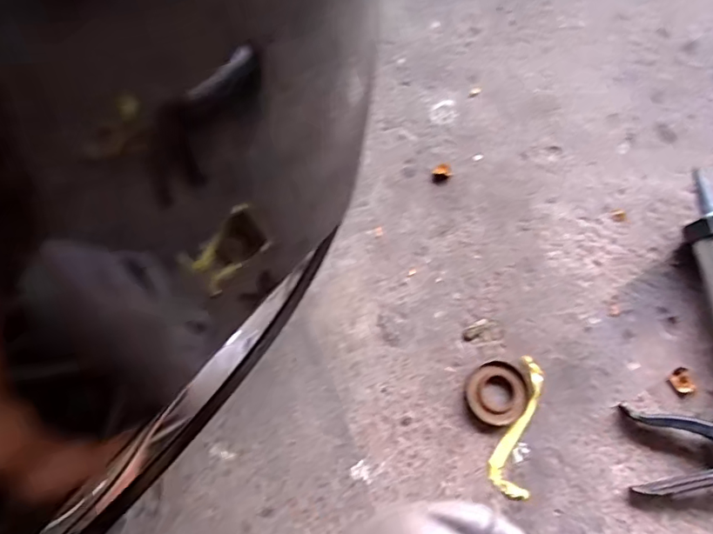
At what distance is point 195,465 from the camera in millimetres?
601

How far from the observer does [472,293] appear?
64.9 centimetres

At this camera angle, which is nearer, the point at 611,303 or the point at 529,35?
the point at 611,303

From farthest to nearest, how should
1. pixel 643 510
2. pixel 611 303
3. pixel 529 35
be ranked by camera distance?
1. pixel 529 35
2. pixel 611 303
3. pixel 643 510

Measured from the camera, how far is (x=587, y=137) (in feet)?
2.35

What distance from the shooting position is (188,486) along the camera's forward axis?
59.8 cm

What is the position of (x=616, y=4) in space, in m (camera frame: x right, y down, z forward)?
(0.397, -0.400, 0.760)

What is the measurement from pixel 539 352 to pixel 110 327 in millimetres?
499

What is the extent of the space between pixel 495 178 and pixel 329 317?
0.30 meters

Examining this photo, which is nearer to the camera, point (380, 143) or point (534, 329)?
point (534, 329)

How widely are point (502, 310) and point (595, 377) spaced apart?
0.456 feet

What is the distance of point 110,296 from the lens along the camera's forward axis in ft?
1.00

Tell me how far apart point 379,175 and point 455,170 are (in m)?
0.11

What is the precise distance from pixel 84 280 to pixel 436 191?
496 millimetres

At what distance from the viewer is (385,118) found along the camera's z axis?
0.71m

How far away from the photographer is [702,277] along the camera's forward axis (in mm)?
640

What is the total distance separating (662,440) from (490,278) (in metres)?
0.28

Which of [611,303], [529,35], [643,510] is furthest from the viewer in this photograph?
[529,35]

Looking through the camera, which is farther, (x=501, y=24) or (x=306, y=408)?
(x=501, y=24)

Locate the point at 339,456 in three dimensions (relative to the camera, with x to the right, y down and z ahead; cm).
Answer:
(-2.0, 22.6, 60.1)

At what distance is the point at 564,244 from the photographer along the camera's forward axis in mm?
666

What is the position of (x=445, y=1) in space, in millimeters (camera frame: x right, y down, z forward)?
(134, -400, 754)

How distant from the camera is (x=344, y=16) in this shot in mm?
733
